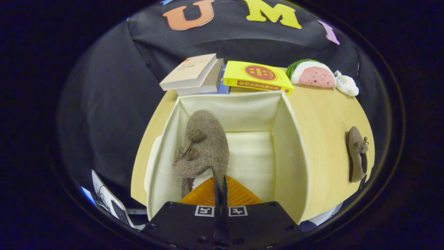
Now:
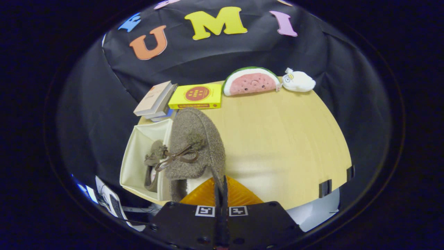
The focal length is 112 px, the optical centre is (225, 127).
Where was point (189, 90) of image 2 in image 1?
[249, 67]
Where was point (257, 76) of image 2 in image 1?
[324, 71]
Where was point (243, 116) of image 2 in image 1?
[317, 110]
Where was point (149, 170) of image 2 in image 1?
hidden
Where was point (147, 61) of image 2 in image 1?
[183, 32]
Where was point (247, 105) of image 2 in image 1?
[315, 98]
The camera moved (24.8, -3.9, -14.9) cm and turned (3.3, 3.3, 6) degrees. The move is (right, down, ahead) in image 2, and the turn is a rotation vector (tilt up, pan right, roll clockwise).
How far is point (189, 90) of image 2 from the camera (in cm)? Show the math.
In image 1: (249, 67)
Lens distortion: too large to triangulate
Depth by eye ~ 56.8 cm
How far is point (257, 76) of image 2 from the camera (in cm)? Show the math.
In image 1: (324, 71)
Lens distortion: too large to triangulate
Depth by eye ~ 47.9 cm
